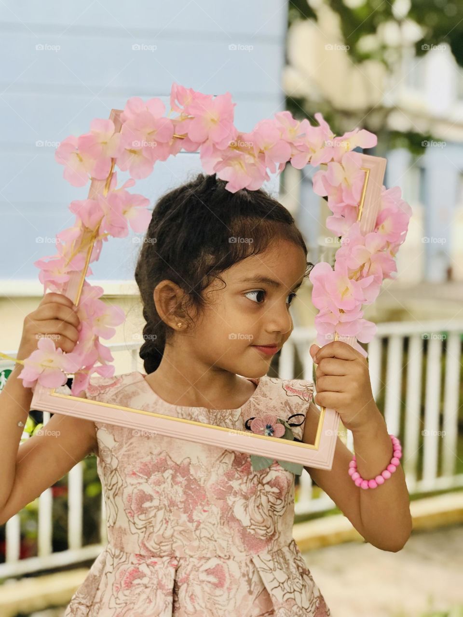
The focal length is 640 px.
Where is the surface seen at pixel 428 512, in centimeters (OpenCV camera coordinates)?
(68, 70, 221)

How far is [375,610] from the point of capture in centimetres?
174

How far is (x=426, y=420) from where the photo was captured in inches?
91.0

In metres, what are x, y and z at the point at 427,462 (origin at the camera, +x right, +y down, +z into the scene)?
(0.72, 0.57, 2.36)

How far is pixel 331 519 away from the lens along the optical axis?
2023 millimetres

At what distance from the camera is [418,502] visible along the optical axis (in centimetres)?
226

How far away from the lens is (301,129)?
73 centimetres

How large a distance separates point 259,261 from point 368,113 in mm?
1454

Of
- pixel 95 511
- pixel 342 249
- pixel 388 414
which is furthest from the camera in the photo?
pixel 388 414

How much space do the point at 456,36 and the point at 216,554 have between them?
1.81 meters

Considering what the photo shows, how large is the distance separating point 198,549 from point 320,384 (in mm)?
266

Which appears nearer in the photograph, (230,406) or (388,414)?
(230,406)

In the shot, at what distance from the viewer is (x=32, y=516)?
1764 millimetres

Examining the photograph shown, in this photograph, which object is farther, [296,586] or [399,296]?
[399,296]

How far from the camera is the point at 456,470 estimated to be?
2.40m

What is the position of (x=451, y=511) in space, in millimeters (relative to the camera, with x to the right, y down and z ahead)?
(772, 713, 2252)

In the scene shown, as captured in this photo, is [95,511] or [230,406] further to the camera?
[95,511]

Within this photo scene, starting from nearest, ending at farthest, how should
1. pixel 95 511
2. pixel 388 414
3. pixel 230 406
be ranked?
pixel 230 406 → pixel 95 511 → pixel 388 414

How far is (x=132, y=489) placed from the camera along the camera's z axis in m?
0.81

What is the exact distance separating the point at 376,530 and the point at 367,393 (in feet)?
0.63

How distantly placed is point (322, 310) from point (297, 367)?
52cm

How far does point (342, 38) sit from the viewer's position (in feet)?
6.45

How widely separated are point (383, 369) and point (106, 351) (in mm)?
1438
